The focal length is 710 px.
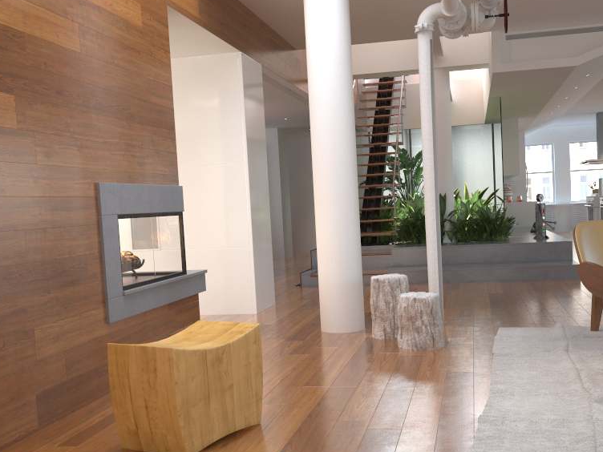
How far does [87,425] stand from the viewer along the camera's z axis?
10.4 feet

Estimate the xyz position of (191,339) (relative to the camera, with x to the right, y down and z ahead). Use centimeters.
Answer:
(-46, 48, 299)

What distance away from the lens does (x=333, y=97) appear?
16.5 ft

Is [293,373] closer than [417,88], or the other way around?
[293,373]

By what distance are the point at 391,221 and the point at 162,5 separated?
5.94 meters

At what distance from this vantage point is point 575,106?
1320 cm

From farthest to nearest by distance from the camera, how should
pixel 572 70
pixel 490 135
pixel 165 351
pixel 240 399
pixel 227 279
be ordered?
pixel 490 135 > pixel 572 70 > pixel 227 279 > pixel 240 399 > pixel 165 351

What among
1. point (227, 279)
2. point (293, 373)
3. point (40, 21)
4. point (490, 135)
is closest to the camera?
point (40, 21)

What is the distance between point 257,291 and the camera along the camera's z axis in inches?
249

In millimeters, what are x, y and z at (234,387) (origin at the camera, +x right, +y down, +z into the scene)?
(-272, 659, 2888)

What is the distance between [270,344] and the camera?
190 inches

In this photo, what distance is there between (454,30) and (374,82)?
835 centimetres

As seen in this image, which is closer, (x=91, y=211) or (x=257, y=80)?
(x=91, y=211)

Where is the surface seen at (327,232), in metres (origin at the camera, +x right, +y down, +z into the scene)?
(0.19, 0.04, 5.09)

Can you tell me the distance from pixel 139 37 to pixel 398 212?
24.7 ft

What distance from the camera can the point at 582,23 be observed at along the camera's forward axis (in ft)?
24.7

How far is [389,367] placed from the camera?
392 cm

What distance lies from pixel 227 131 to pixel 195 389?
3.87 m

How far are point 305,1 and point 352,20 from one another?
1.98m

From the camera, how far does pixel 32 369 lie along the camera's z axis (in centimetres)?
312

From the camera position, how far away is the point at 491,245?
27.1 feet

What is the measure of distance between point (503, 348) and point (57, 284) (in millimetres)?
2551

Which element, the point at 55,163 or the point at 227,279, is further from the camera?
the point at 227,279
